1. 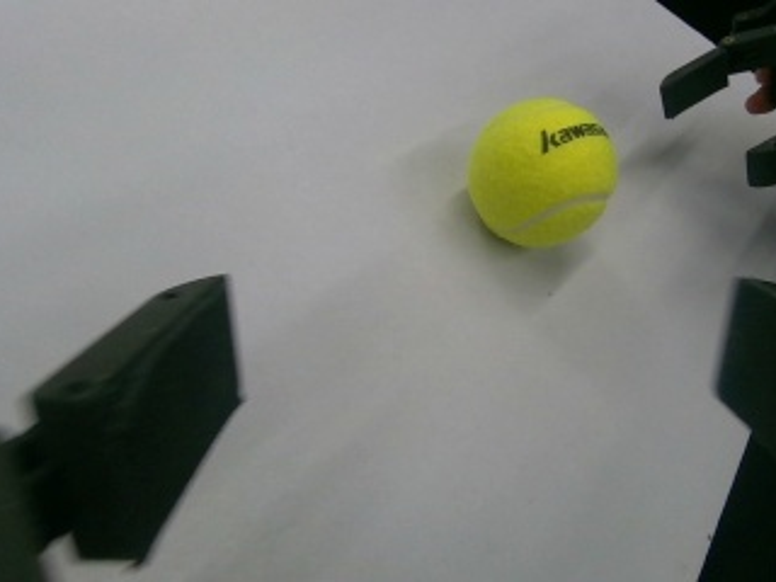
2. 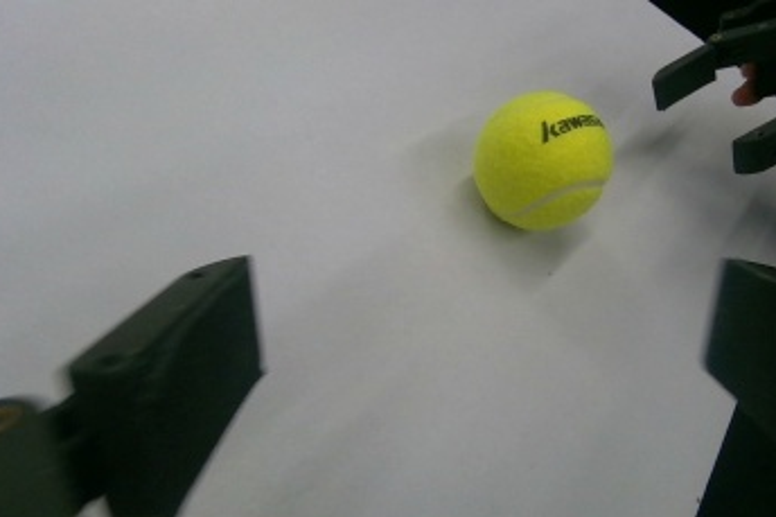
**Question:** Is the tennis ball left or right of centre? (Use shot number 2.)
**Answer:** right

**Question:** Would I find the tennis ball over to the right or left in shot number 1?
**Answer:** right

